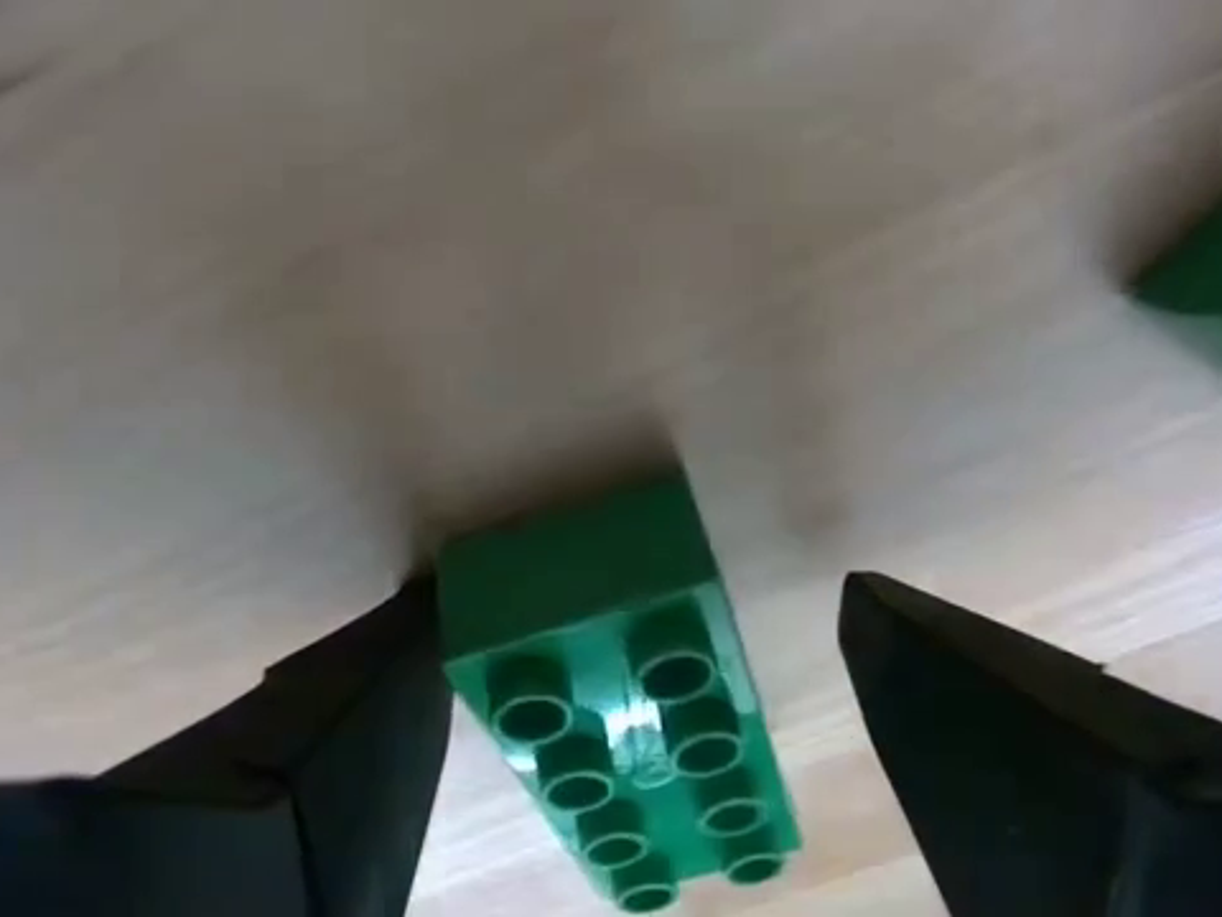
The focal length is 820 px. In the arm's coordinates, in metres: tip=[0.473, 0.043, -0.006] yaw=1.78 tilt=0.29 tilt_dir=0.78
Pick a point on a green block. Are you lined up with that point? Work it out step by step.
Green block: at (614, 676)
Going straight down, the gripper lands at: (652, 602)
Gap right in the image ≈ -0.008 m
Gap up in the image ≈ 0.005 m (measured in the arm's xy plane; from this camera angle, the point appears below the landing spot)
Image right, in the arm's axes = (cos(yaw), sin(yaw)) = (cos(1.78), sin(1.78)) = (-0.208, 0.978)
Image up, in the arm's axes = (-sin(yaw), cos(yaw)) = (-0.978, -0.208)
Move = gap right · image right + gap up · image up = -0.008 · (-0.208, 0.978) + 0.005 · (-0.978, -0.208) = (-0.003, -0.009) m
Target = tip + move = (0.473, 0.043) + (-0.003, -0.009) = (0.470, 0.034) m
Distance to move = √((-0.003)² + (-0.009)²) = 0.009 m
Lined up (within 0.02 m)? 0.009 < 0.02, so yes
